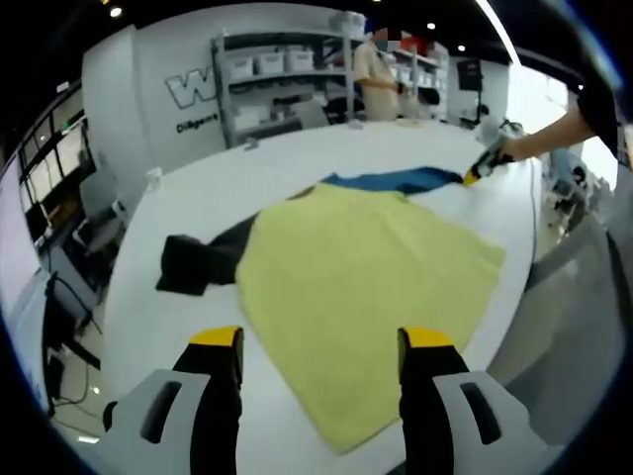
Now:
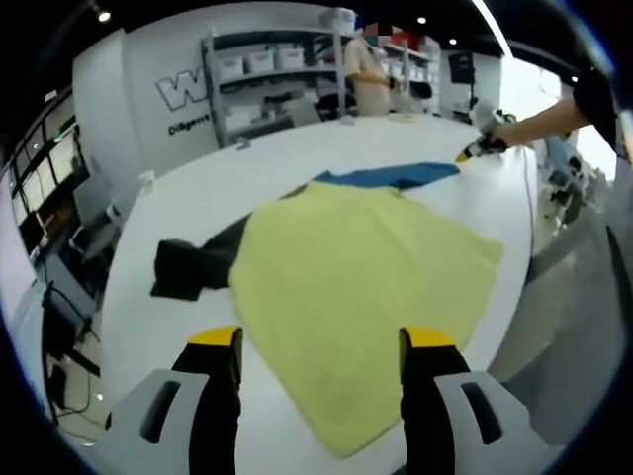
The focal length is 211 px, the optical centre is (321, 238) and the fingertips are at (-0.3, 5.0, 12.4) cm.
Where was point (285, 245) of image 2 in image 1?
[292, 245]
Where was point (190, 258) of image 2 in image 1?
[197, 254]
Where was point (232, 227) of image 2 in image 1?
[240, 225]
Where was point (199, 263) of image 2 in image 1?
[206, 259]
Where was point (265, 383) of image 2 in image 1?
[270, 380]
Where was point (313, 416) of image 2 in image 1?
[316, 413]
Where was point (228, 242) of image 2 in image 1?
[236, 240]
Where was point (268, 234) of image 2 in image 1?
[276, 233]
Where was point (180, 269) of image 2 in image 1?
[187, 264]
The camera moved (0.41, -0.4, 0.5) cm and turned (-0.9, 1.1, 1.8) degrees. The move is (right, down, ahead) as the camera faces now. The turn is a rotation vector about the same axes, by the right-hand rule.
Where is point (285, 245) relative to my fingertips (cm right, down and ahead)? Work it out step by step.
Match in image 1: (292, 245)
Lens distortion: small
Without the rotation = (292, 245) rotated by (0.9, -1.1, -1.8) degrees = (288, 243)
Disparity in x = 288 − 285 = 3 px, too small to triangulate
Depth by eye ≈ 31.1 cm
Right of the camera ≈ -5.4 cm
Down from the camera ≈ 1.2 cm
Offset = (right, down, depth) − fingertips = (-5.4, 1.2, 31.1) − (-0.3, 5.0, 12.4) = (-5.1, -3.8, 18.7) cm
Would closing now pinch that exact spot? no
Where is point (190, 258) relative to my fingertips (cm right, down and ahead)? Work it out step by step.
Match in image 1: (197, 254)
Lens distortion: too large to triangulate
Depth by eye ≈ 25.0 cm
Right of the camera ≈ -18.1 cm
Down from the camera ≈ 2.9 cm
Offset = (right, down, depth) − fingertips = (-18.1, 2.9, 25.0) − (-0.3, 5.0, 12.4) = (-17.8, -2.1, 12.6) cm
Would closing now pinch that exact spot? no
